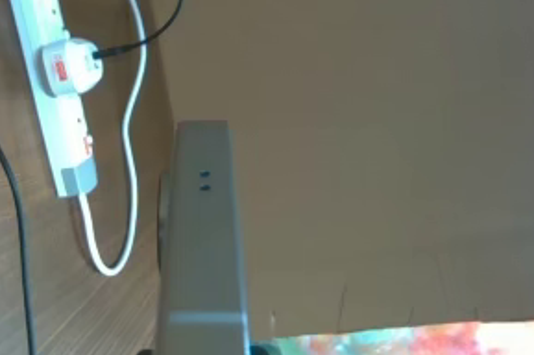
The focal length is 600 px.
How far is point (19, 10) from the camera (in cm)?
54.8
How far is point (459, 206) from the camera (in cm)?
91.2
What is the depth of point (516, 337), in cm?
242.1
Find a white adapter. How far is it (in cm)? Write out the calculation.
Pixel: (58, 56)
Opposite edges: (34, 94), (98, 79)
Span in the image = sqrt((98 - 34)**2 + (94 - 79)**2) = 66 px
Real span ~ 6.2 cm
Distance = focal length * real span / span in the image = 600 * 6.2 / 66 = 56.4 cm
